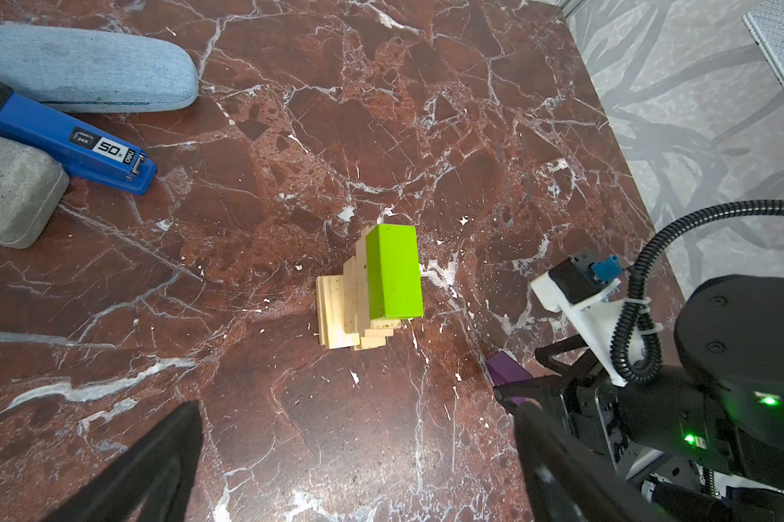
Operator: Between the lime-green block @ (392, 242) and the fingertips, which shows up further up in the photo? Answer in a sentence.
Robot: The lime-green block @ (392, 242) is further up in the photo.
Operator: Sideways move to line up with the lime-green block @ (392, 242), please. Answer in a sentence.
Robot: The lateral move that lines the hand up with the lime-green block is 2.4 cm to the right.
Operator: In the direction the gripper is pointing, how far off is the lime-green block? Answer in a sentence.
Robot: The forward offset of the lime-green block from the gripper's fingertips along the gripper's axis is 13.3 cm.
